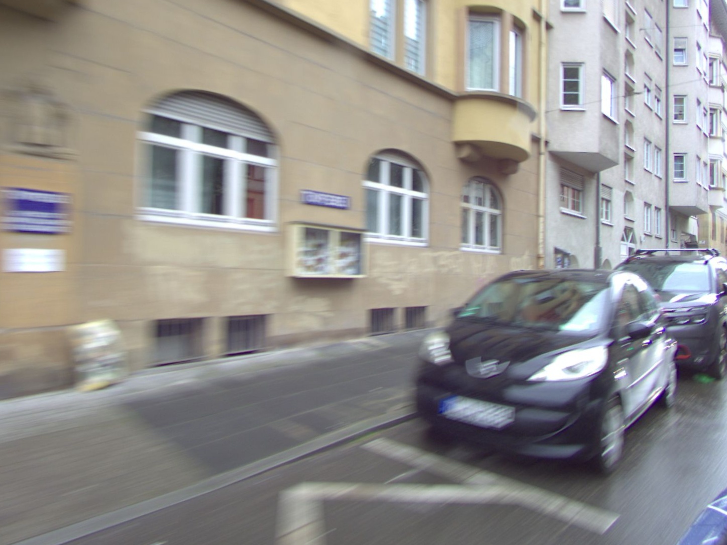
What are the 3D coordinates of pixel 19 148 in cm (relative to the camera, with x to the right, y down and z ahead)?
(-331, -115, 453)

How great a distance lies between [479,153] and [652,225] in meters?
15.6

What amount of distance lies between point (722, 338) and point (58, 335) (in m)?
8.07

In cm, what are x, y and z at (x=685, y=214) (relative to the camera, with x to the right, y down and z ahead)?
(1653, -288, 2715)

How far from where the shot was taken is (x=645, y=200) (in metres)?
21.5

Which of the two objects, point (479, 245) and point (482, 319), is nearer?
point (482, 319)

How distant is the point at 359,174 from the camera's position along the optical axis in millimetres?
8513

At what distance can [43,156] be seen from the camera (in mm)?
4697

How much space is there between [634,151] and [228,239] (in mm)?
19122

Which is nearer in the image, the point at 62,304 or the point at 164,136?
the point at 62,304

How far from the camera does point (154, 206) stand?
20.0ft

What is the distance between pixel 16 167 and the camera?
4523 mm

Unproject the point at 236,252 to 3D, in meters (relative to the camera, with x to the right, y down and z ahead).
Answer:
(-1.73, -0.26, 6.64)

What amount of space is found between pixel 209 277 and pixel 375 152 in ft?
13.3

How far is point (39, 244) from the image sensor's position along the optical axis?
466cm

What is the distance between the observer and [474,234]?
1160 cm

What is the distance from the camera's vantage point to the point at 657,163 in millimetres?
23142

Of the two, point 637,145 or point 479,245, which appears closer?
point 479,245

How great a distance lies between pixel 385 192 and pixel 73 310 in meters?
5.69

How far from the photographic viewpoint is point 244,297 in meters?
6.74

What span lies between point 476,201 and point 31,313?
991 cm

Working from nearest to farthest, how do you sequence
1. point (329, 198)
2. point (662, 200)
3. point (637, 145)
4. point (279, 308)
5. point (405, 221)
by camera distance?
point (279, 308) → point (329, 198) → point (405, 221) → point (637, 145) → point (662, 200)

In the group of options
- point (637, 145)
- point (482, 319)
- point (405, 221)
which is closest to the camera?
point (482, 319)
